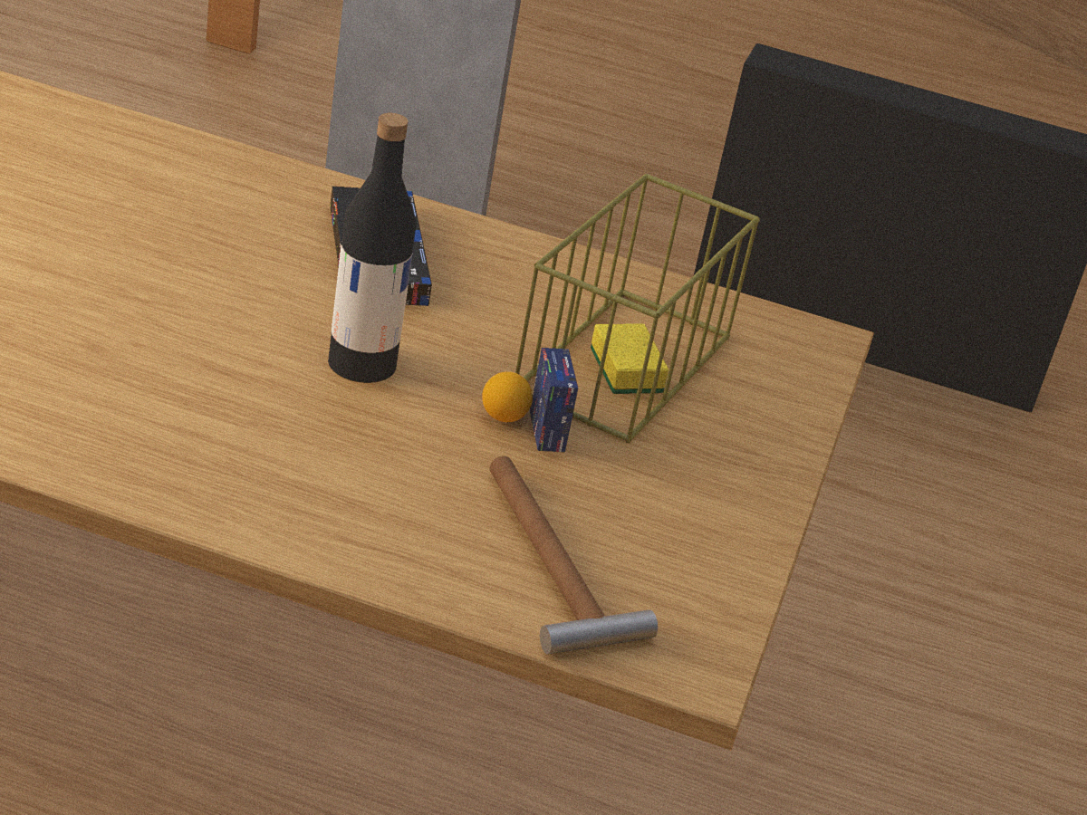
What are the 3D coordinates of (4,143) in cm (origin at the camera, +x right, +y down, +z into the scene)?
(-67.6, -33.1, 240.0)

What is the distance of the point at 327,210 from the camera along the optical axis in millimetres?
2391

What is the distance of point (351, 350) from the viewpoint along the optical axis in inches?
81.58

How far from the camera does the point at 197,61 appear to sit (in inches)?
165.76

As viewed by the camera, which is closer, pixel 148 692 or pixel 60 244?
pixel 60 244

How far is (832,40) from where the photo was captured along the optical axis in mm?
4892

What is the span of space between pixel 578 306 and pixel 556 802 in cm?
73.4

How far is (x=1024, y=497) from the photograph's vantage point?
130.97 inches

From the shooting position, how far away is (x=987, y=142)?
3.317 meters

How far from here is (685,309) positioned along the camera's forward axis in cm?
207.7

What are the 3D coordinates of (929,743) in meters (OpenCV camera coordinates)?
(0.558, 0.485, 2.769)

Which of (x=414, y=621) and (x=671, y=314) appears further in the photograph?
(x=671, y=314)

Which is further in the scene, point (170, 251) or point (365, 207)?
point (170, 251)

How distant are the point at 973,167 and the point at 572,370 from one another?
61.27 inches

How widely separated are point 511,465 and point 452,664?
0.840 meters

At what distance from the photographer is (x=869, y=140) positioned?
3.382 m

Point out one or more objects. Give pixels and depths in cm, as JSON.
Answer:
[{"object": "bottle", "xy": [374, 265], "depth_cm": 200.9}, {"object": "ball", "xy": [507, 397], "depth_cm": 203.9}]

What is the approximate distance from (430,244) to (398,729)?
0.693 metres
